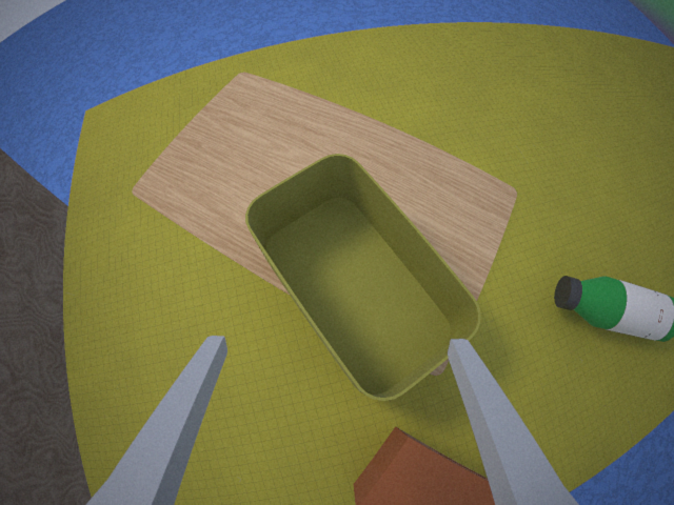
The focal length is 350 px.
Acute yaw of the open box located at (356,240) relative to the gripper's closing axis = 54 degrees
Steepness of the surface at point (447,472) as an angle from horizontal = 0 degrees
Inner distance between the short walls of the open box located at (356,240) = 171 mm
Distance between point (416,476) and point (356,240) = 203 mm
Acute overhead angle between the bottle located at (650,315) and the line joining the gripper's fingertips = 14 degrees
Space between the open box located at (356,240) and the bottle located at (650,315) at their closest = 102 mm
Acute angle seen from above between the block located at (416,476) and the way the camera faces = 53 degrees
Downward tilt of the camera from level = 69 degrees
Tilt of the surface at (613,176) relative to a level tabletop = 0 degrees
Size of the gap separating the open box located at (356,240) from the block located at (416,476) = 29 mm
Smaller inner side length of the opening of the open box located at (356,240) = 96 mm
